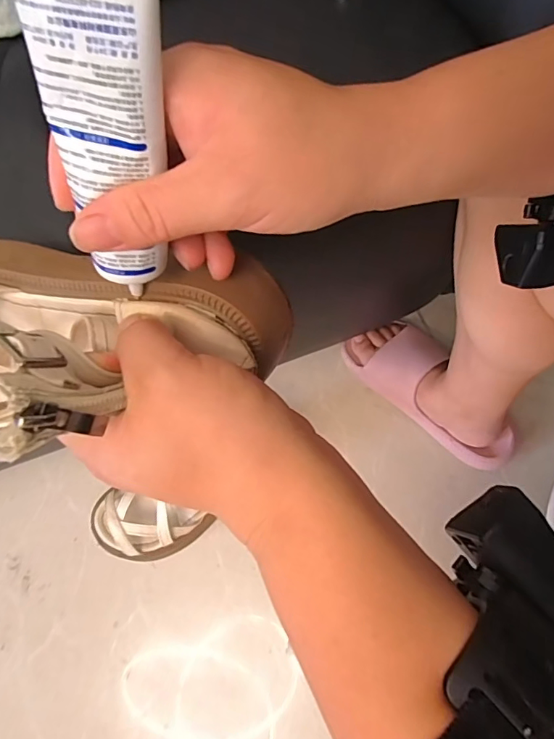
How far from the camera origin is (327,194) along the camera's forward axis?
0.150 metres

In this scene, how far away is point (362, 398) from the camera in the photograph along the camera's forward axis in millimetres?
659

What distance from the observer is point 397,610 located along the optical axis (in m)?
0.146

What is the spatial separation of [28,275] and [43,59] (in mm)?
133

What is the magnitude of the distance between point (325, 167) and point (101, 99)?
0.072m

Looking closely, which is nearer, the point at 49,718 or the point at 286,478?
the point at 286,478

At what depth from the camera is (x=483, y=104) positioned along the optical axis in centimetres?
14.7

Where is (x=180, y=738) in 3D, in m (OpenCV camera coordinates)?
(-0.110, 0.416, 0.577)

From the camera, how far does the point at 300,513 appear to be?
15.7 cm

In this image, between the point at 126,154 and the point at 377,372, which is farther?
the point at 377,372

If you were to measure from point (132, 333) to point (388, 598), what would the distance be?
127 millimetres

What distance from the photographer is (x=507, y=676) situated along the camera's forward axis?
0.143 meters

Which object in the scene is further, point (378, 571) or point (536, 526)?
point (536, 526)

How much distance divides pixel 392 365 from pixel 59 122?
1.676ft

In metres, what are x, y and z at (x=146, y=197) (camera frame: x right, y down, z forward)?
(-0.043, -0.058, 0.148)

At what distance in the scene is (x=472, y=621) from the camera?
0.157 m

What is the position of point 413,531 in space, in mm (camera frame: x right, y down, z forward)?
(173, 200, 608)

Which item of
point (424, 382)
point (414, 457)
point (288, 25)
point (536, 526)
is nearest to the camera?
point (536, 526)

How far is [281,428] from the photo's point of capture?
167mm

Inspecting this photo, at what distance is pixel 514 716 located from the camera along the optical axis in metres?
0.139

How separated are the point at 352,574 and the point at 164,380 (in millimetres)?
86

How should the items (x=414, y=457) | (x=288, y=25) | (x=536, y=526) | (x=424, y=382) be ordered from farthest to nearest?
1. (x=414, y=457)
2. (x=424, y=382)
3. (x=288, y=25)
4. (x=536, y=526)

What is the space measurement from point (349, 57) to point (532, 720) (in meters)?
0.385
